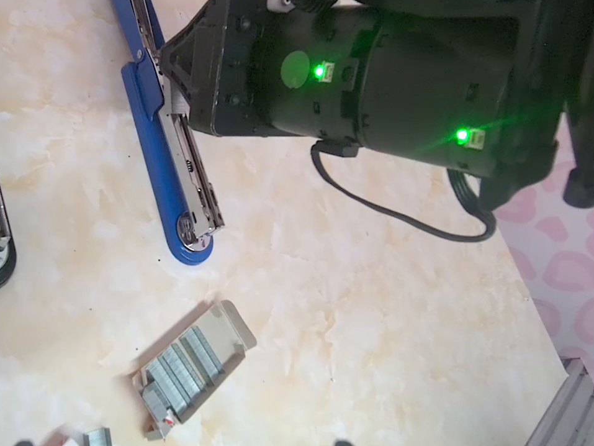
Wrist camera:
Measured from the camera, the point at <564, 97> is 0.17 meters away.
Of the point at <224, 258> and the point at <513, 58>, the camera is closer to the point at <513, 58>.
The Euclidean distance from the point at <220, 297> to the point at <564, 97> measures 0.21 meters.
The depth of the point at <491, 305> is 0.60 meters.
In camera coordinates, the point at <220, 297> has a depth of 0.30 meters.
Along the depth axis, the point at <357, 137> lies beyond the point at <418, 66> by 0.03 meters.
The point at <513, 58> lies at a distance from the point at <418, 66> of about 0.03 meters.
